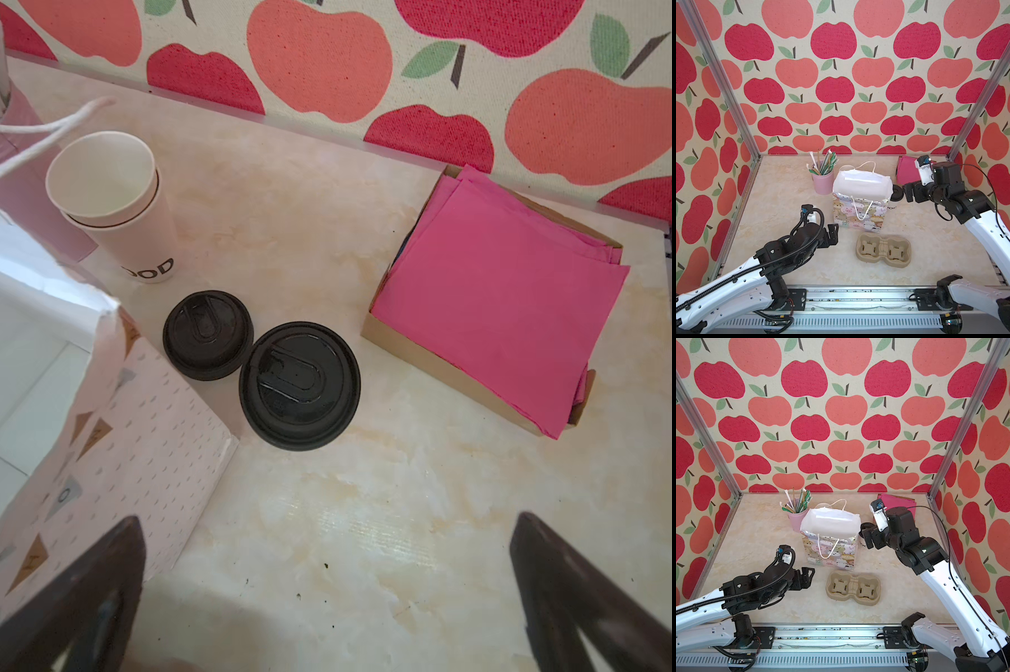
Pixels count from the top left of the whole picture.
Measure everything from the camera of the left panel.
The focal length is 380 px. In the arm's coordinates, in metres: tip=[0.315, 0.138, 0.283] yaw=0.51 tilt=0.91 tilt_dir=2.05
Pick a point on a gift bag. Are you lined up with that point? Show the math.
Gift bag: at (133, 454)
Going straight down, the gripper lands at: (312, 516)
Offset right in the picture ≈ -0.087 m
Offset up in the picture ≈ 0.029 m
Picture right, in the arm's axes = (cos(yaw), sin(yaw)) = (cos(0.51), sin(0.51)) = (0.873, 0.488)
Picture up, in the arm's axes = (-sin(yaw), cos(yaw)) = (-0.488, 0.873)
Move = offset right × picture right + offset up × picture up = -0.087 × (0.873, 0.488) + 0.029 × (-0.488, 0.873) = (-0.090, -0.017) m
Target = tip + move = (0.315, 0.138) + (-0.090, -0.017) = (0.225, 0.121) m
Length of the move = √((-0.090)² + (-0.017)²) = 0.092 m
Lined up (within 0.02 m)? 0.092 ≥ 0.02, so no
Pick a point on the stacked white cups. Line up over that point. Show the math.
Stacked white cups: at (126, 233)
Going straight down, the gripper lands at: (312, 516)
Offset right in the picture ≈ -0.164 m
Offset up in the picture ≈ 0.211 m
Picture right, in the arm's axes = (cos(yaw), sin(yaw)) = (cos(0.51), sin(0.51)) = (0.873, 0.488)
Picture up, in the arm's axes = (-sin(yaw), cos(yaw)) = (-0.488, 0.873)
Move = offset right × picture right + offset up × picture up = -0.164 × (0.873, 0.488) + 0.211 × (-0.488, 0.873) = (-0.246, 0.104) m
Target = tip + move = (0.315, 0.138) + (-0.246, 0.104) = (0.069, 0.242) m
Length of the move = √((-0.246)² + 0.104²) = 0.267 m
Lined up before the move (within 0.02 m)? 0.267 ≥ 0.02, so no
